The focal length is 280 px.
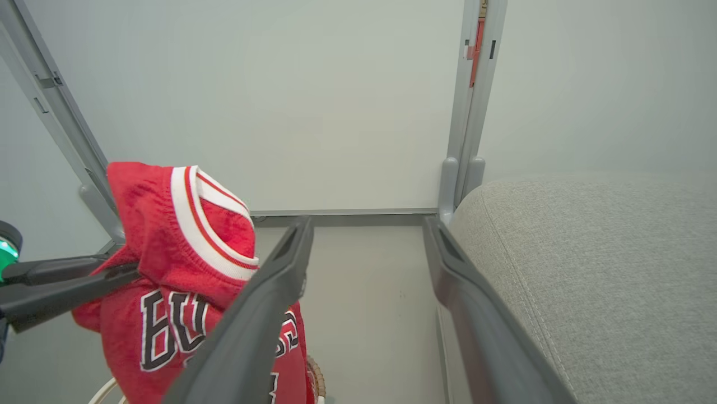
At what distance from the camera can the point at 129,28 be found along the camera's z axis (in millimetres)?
576

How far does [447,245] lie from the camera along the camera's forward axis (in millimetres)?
92

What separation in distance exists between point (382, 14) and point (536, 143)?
1.544 ft

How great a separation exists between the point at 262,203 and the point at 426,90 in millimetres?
544

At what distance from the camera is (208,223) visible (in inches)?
8.01

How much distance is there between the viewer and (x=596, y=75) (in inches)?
22.62

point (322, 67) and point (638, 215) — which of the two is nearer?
point (638, 215)

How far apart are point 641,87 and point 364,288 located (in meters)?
0.77

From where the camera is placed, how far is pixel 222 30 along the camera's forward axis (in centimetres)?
57.4

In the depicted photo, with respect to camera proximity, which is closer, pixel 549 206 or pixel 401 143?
pixel 549 206

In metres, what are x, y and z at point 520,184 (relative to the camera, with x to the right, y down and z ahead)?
(0.229, -0.024, 0.382)

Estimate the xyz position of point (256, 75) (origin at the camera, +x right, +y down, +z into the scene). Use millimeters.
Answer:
(-231, -288, 621)

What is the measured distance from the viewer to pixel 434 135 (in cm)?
67.7

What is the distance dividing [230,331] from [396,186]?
71.5 cm

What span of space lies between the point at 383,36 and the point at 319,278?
57.5cm

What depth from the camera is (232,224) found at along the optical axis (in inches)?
8.57

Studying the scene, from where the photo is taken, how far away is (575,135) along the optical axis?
0.65m

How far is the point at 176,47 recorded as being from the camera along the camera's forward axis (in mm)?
595

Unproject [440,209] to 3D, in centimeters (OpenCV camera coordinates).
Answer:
(23.3, 2.2, 77.0)

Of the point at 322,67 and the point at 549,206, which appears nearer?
the point at 549,206

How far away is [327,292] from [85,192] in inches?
25.77

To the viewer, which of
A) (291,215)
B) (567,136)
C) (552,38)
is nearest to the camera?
(552,38)

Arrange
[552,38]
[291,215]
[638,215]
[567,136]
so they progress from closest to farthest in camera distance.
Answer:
[638,215] → [552,38] → [567,136] → [291,215]
